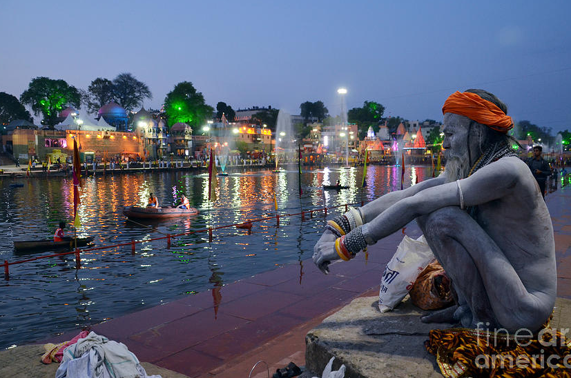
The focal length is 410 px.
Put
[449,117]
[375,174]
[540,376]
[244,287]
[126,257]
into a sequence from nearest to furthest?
[540,376], [449,117], [244,287], [126,257], [375,174]

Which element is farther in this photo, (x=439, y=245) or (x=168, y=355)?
(x=168, y=355)

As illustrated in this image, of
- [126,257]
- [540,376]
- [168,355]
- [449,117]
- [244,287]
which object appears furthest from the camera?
[126,257]

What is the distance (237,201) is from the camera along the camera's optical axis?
3098 centimetres

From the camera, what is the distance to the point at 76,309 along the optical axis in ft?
32.0

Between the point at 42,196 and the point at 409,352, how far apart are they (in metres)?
38.0

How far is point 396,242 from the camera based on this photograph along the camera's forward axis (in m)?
10.9

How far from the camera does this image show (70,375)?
11.8ft

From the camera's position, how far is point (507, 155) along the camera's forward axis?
2874mm

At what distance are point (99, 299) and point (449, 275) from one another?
9627 mm

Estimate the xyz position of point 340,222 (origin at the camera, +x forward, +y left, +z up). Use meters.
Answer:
(3.28, -0.44, -0.27)

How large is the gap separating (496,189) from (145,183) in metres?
48.4

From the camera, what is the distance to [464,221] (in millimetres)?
2691

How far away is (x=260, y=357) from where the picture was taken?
4475mm

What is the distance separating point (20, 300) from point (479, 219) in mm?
11631

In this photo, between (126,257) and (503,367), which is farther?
(126,257)

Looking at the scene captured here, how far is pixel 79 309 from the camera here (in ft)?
31.9

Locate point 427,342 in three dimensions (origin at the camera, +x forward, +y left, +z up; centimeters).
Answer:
(308, -108, -117)

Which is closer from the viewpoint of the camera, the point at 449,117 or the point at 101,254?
the point at 449,117

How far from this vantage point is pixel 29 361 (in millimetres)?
4401

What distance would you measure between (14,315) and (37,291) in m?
1.75

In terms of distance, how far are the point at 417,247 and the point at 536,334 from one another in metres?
1.42

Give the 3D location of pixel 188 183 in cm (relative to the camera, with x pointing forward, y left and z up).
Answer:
(4817, 1144, 61)
